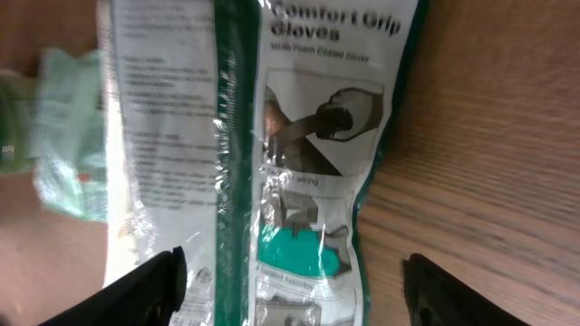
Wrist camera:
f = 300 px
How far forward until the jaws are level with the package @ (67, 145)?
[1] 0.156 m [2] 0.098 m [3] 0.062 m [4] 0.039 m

[2]

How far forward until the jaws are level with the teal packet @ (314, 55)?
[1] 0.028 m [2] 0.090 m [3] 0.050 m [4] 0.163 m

[3]

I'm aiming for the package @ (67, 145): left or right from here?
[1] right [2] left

[2]

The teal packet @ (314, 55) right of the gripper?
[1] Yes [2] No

[1]

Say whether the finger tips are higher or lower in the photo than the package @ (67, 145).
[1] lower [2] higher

[1]

